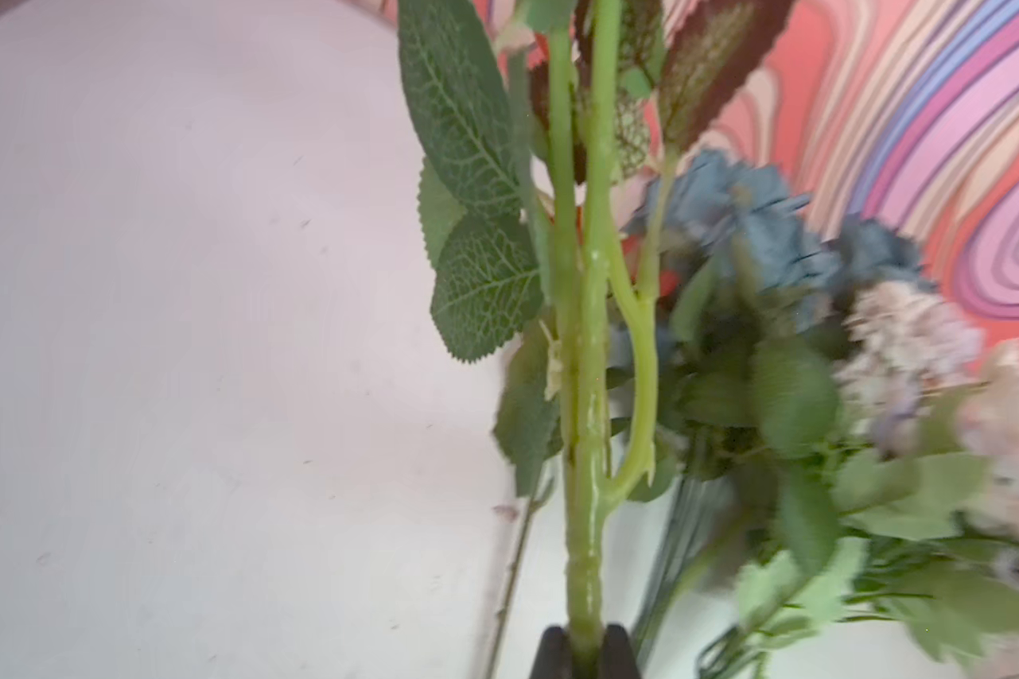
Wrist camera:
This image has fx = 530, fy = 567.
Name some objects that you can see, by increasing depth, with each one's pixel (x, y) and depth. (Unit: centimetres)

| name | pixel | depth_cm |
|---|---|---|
| pale pink artificial flower | [915, 343] | 25.3 |
| blue artificial flower | [869, 252] | 28.8 |
| blue artificial flower | [718, 202] | 29.0 |

